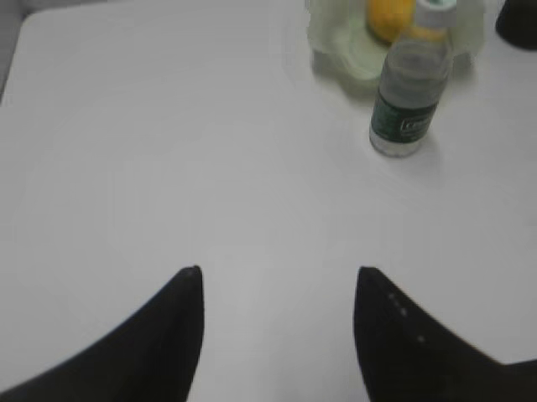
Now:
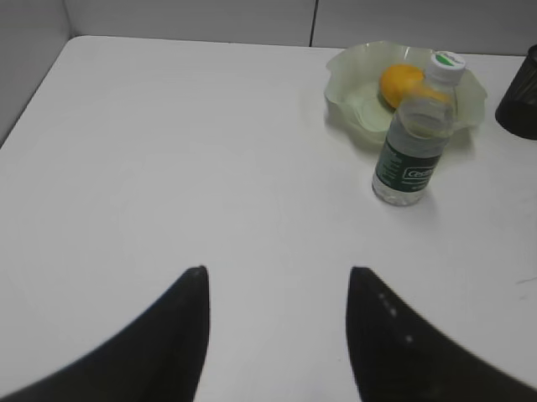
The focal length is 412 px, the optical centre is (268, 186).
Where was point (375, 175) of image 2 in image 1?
[371, 128]
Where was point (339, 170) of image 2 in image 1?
[333, 125]
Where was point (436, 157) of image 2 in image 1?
[433, 105]
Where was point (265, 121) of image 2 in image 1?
[247, 80]
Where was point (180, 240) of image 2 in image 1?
[180, 232]
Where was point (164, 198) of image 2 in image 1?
[155, 189]
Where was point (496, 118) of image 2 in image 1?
[497, 30]
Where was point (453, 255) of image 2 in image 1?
[460, 203]
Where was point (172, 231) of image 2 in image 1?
[170, 224]
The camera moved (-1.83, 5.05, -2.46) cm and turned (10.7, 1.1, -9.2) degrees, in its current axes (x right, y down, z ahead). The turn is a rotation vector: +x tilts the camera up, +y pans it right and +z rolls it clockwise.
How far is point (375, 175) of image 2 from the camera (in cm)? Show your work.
In image 1: (371, 128)
Lens distortion: small
Corrected for the turn = (371, 128) rotated by (-10.7, -1.1, 9.2) degrees = (364, 221)
Parallax in y = 221 − 175 = 46 px
Pixels from centre = 221 − 186 = 35 px
Depth = (focal length × move down − pixels from centre × move ahead) / parallax = (412 × 5.05 − 35 × (-2.46)) / 46 = (2080.6 − (-86.1)) / 46 = 2166.7 / 46 = 47.1 cm
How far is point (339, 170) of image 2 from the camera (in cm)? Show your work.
In image 1: (333, 125)
Lens distortion: small
Corrected for the turn = (333, 125) rotated by (-10.7, -1.1, 9.2) degrees = (327, 213)
Parallax in y = 213 − 170 = 43 px
Pixels from centre = 213 − 186 = 27 px
Depth = (focal length × move down − pixels from centre × move ahead) / parallax = (412 × 5.05 − 27 × (-2.46)) / 43 = (2080.6 − (-66.42)) / 43 = 2147.02 / 43 = 49.9 cm
